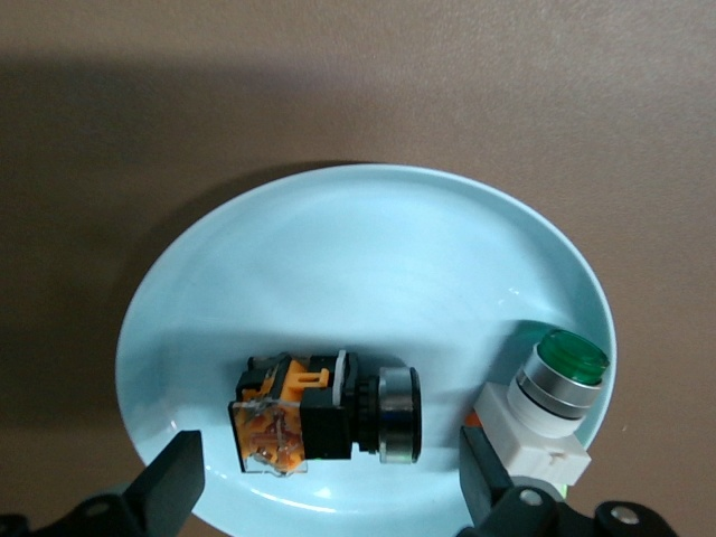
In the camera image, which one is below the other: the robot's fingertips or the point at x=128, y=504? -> In the camera image, the point at x=128, y=504 is below the robot's fingertips.
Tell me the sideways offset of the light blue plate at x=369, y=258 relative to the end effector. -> Roughly 13 mm right.
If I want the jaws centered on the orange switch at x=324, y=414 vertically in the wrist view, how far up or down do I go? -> That's 16 mm up, gripper frame.
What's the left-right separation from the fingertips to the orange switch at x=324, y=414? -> 2 mm left to line up with the orange switch at x=324, y=414.
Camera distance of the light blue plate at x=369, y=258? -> It's about 156 mm away.
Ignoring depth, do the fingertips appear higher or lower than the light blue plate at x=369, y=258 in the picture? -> The fingertips are lower in the picture.
